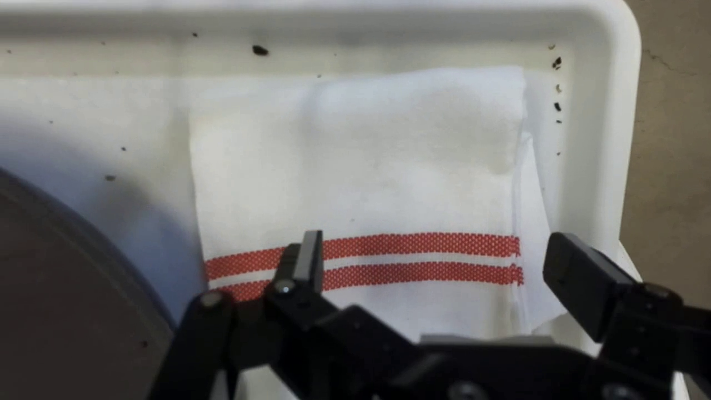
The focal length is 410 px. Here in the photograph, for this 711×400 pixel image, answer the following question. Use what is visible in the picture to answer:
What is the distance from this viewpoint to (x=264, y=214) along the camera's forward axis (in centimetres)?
18.6

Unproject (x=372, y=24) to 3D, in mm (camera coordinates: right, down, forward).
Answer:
(7, -77, 177)

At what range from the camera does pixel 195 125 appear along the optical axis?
0.188 metres

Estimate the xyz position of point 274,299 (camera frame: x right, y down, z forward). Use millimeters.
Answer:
(-22, 26, 109)

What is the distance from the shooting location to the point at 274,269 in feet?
0.615

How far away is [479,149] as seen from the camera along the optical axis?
6.92 inches

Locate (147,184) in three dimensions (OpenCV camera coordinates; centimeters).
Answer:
(-10.0, -0.8, 19.6)

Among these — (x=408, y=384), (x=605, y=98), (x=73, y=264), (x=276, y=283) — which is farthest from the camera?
(x=73, y=264)

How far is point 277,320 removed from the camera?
109mm

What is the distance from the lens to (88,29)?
0.574 ft

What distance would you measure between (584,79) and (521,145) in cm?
3.7

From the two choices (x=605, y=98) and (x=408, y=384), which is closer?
(x=408, y=384)

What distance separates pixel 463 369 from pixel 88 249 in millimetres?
132

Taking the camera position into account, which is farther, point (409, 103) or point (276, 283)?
point (409, 103)

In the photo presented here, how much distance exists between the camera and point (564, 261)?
0.148 meters

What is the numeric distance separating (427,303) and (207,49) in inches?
6.11

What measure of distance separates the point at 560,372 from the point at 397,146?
114mm

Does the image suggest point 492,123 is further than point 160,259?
No

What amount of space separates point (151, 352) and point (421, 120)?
0.568 feet

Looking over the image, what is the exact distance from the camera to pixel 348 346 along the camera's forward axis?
86mm

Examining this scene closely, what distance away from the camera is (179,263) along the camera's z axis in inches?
8.05

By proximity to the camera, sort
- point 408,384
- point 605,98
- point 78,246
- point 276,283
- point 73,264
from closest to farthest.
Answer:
1. point 408,384
2. point 276,283
3. point 78,246
4. point 605,98
5. point 73,264

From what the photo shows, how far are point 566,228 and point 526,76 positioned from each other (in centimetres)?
7.4
